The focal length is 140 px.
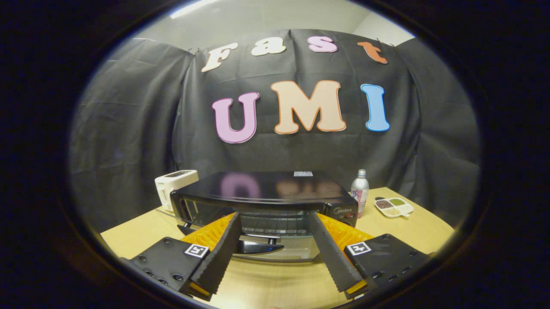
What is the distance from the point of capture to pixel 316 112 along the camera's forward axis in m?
0.596

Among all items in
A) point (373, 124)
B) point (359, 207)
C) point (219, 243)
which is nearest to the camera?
point (219, 243)

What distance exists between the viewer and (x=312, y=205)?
17.9 centimetres

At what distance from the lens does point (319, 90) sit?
0.575m

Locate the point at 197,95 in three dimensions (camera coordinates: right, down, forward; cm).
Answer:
(-51.7, -48.0, 70.3)

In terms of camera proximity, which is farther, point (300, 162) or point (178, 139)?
point (178, 139)

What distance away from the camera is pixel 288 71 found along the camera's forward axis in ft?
1.941

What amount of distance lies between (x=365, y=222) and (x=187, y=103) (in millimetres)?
1162

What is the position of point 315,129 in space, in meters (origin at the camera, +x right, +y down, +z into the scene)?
(0.169, -0.160, 0.616)

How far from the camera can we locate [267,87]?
2.027ft

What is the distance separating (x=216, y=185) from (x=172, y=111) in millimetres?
848

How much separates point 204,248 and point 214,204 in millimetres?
141

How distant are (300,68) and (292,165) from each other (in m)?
0.588

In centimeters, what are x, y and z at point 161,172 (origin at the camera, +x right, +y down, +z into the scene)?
(-74.4, 8.9, 66.2)

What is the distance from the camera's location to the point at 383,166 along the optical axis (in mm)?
599

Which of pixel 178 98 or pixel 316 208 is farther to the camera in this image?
pixel 178 98

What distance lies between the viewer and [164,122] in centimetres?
65.6

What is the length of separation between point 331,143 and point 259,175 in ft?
1.393

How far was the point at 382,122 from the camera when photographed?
1.820 feet

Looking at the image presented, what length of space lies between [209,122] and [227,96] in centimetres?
19.6

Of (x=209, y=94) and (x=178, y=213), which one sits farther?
(x=209, y=94)

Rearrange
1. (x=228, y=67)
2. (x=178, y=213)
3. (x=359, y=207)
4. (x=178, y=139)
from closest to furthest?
(x=178, y=213)
(x=359, y=207)
(x=228, y=67)
(x=178, y=139)

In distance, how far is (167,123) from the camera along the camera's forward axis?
0.679 metres
